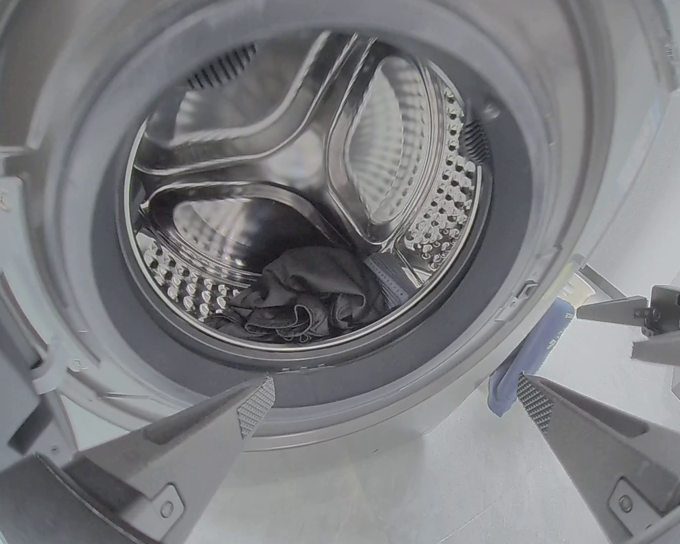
The depth of pixel (385, 395) is 26.4 cm.
In the comparison between pixel (368, 154) and pixel (445, 439), the closer to the camera is pixel (368, 154).
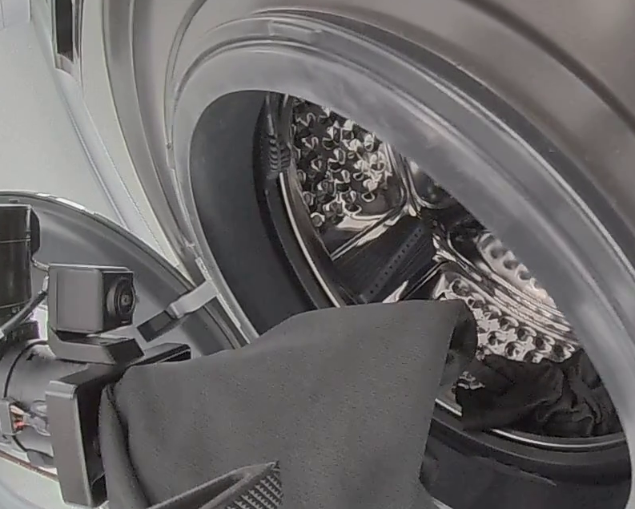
The depth of pixel (343, 106) is 9.9 cm.
In the comparison between pixel (195, 458) and pixel (602, 136), the closer to the camera is pixel (602, 136).
